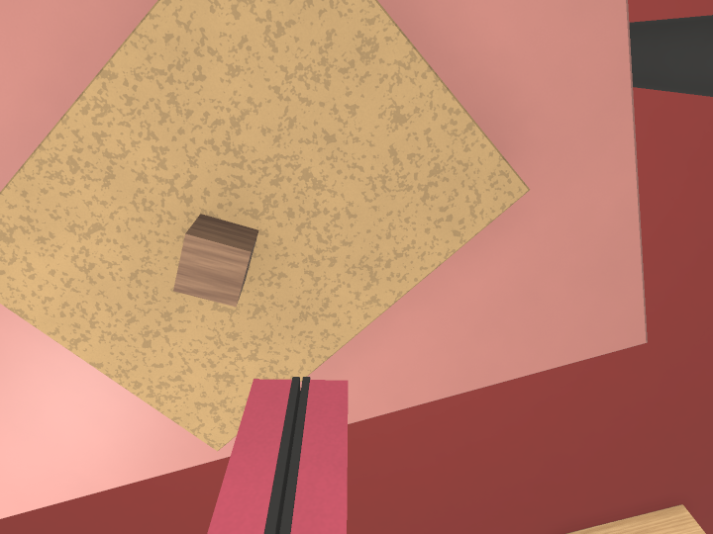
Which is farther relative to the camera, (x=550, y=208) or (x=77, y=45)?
(x=550, y=208)

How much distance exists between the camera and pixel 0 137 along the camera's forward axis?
8.98 inches

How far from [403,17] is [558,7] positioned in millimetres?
69

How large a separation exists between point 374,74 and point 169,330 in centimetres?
14.9

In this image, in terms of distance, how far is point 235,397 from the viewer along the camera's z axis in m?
0.253

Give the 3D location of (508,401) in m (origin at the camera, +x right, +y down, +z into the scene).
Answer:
(0.423, 0.376, 1.378)

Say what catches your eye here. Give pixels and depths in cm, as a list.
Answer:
- box [260, 154]: 20.5 cm
- cube [215, 260]: 19.5 cm

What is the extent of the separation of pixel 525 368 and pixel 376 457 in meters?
1.236

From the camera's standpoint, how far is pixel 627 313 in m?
0.287

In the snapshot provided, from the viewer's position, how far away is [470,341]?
0.288 meters

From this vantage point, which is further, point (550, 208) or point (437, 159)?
point (550, 208)

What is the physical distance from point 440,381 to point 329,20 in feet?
0.676

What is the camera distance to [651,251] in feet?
3.985

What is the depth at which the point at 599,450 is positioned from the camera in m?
1.472

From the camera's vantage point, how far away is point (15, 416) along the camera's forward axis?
29.1 cm

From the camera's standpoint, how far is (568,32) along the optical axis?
0.224m

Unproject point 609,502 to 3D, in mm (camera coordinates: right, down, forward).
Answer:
(800, 747, 1565)

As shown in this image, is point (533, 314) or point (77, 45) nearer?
point (77, 45)
